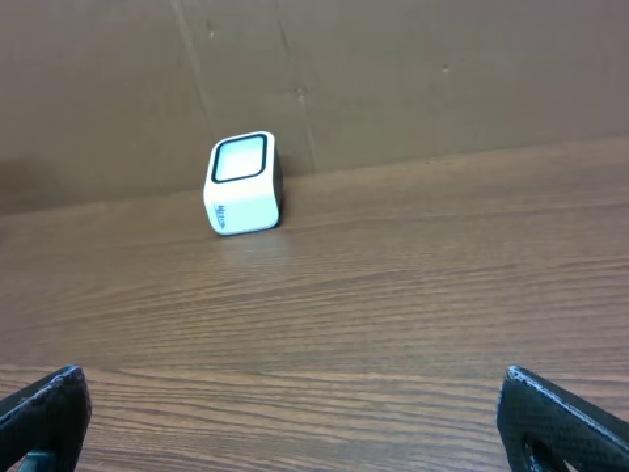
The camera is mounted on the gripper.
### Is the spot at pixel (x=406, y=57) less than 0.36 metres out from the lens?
No.

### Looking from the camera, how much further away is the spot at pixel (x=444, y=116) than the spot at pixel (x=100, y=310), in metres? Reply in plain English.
The spot at pixel (x=444, y=116) is farther from the camera than the spot at pixel (x=100, y=310) by 0.120 metres.

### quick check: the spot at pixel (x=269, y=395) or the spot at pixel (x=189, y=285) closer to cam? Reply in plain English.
Of the spot at pixel (x=269, y=395) and the spot at pixel (x=189, y=285), the camera is closer to the spot at pixel (x=269, y=395).

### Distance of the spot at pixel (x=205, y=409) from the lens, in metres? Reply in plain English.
The z-distance from the camera to the spot at pixel (x=205, y=409) is 0.314 metres.

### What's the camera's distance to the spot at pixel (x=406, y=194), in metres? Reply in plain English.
The z-distance from the camera to the spot at pixel (x=406, y=194) is 0.530 metres.

